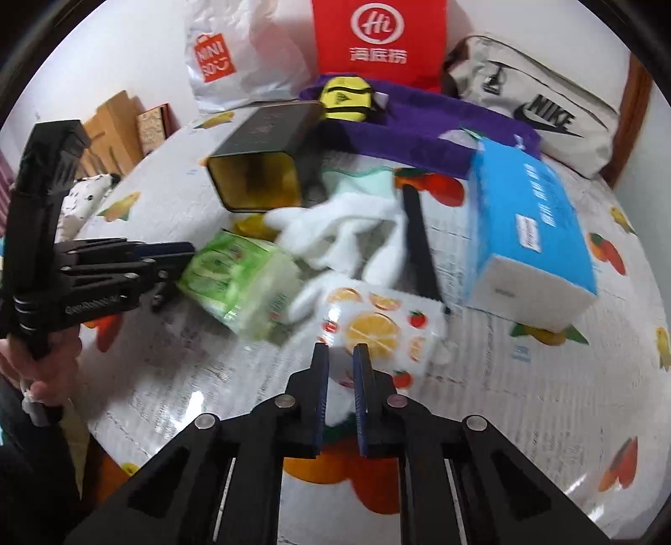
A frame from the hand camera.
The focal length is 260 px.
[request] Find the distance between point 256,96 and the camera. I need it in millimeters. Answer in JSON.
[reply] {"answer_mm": 362}
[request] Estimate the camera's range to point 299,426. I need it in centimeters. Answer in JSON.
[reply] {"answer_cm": 6.8}
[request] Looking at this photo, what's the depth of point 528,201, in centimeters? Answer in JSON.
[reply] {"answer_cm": 13.4}
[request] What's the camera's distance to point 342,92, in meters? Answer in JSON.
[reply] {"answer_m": 0.266}
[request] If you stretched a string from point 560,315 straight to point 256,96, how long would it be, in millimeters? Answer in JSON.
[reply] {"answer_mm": 532}
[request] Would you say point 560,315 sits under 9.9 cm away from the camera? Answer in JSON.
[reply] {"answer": false}
